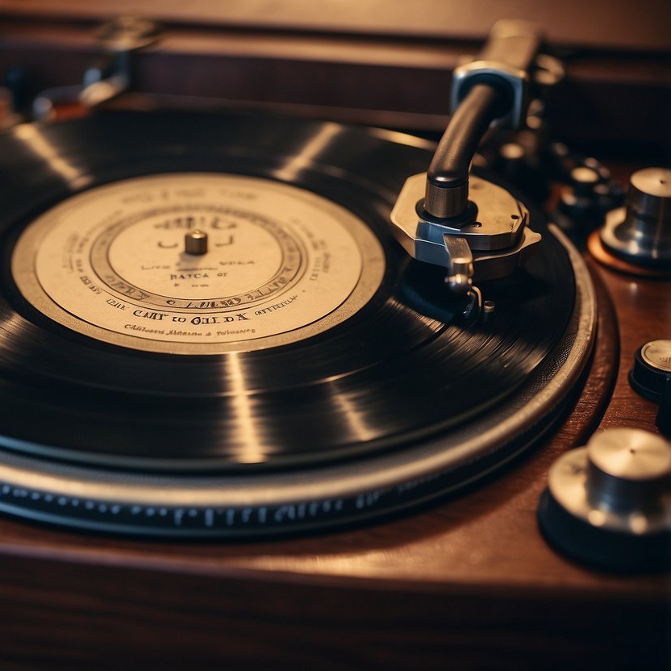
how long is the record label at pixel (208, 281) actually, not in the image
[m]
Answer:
close to 0.129 m
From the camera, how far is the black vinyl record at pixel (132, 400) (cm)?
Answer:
41.2 cm or so.
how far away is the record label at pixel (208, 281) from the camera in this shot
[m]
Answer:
Its depth is about 0.487 m.
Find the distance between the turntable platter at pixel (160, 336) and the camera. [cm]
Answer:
Roughly 45.2 cm from the viewpoint.
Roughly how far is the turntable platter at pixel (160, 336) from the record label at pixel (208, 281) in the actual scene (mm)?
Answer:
43 mm or so.
